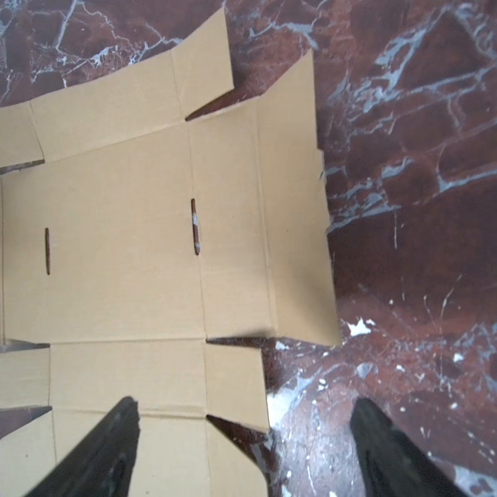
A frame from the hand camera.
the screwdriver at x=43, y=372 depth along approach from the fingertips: not in the image
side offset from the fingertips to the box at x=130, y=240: left 86 mm
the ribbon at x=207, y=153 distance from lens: no ribbon visible
